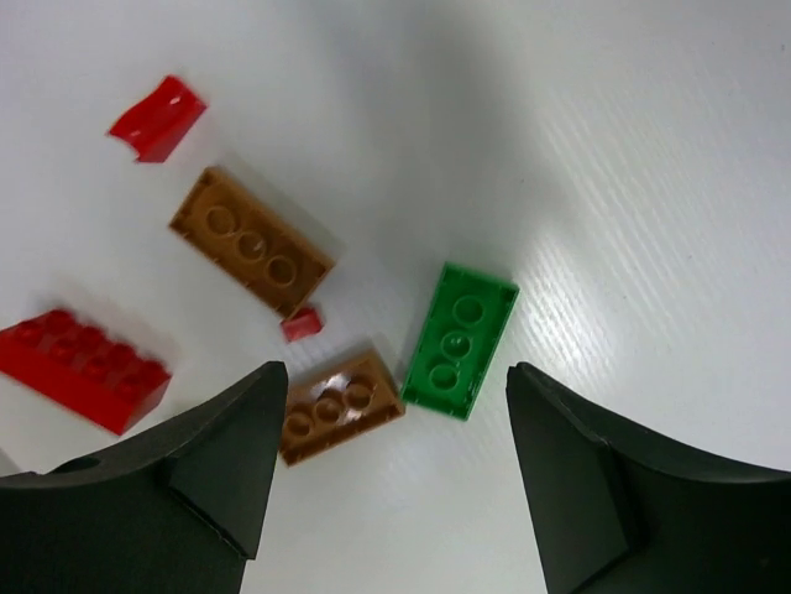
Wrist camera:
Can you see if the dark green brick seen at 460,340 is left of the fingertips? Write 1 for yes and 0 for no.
0
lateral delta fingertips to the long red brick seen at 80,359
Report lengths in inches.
Left 5.4 inches.
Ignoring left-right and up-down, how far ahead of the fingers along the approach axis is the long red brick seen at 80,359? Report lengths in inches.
Roughly 1.5 inches.
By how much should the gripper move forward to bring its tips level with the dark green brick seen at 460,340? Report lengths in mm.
Roughly 43 millimetres.
